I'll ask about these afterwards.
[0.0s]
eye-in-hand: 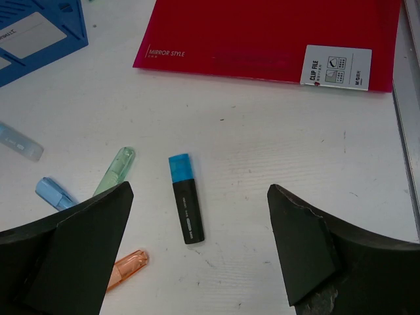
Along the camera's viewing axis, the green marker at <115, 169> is 33.5cm out.
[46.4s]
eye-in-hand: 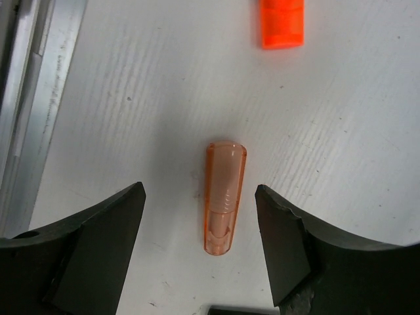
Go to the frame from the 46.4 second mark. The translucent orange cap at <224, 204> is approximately 2.5cm in width.
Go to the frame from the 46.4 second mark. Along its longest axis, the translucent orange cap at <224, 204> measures 8.5cm.
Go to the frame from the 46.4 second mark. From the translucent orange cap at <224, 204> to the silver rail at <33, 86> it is 14.6cm.
